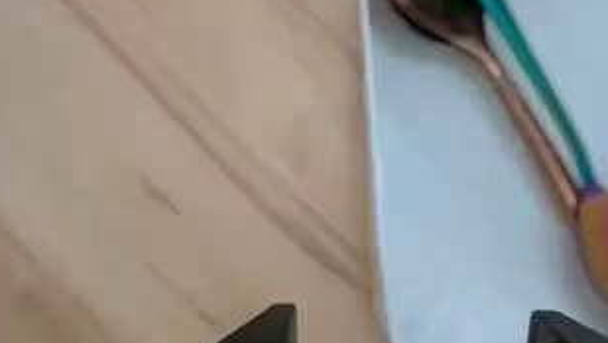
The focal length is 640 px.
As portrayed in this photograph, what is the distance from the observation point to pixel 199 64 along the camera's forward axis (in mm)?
270

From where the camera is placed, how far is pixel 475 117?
0.265 m

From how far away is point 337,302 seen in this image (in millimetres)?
251

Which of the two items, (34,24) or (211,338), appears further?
(34,24)

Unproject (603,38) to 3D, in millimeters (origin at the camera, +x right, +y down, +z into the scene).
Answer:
(129, -57, 271)

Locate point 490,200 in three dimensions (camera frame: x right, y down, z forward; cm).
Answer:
(7.7, 1.2, 25.8)

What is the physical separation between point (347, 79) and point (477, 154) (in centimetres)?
6.2

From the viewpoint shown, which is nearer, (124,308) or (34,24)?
(124,308)

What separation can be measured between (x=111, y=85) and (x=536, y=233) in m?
0.183

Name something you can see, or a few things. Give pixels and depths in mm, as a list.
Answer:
- blue spoon (498,22): 256 mm

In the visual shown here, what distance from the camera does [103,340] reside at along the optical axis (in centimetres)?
24.7

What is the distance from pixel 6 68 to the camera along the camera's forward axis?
0.269 metres

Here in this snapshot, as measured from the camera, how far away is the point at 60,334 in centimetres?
24.8

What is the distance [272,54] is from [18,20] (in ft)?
0.337

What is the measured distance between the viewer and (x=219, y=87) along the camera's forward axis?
0.880 ft

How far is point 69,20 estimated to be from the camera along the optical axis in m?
0.273

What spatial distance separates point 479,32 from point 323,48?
6.4cm
